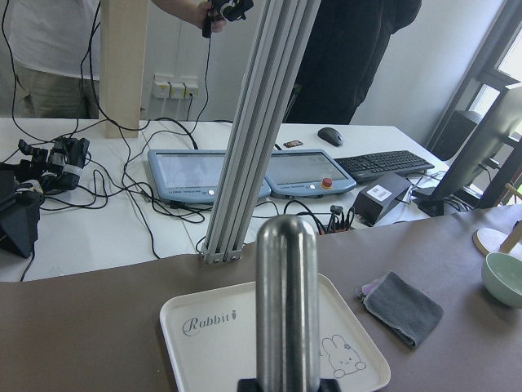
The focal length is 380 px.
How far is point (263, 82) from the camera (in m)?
0.492
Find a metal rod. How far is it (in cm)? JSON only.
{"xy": [287, 300], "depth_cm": 12.4}
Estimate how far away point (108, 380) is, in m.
0.464
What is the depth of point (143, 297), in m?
0.569
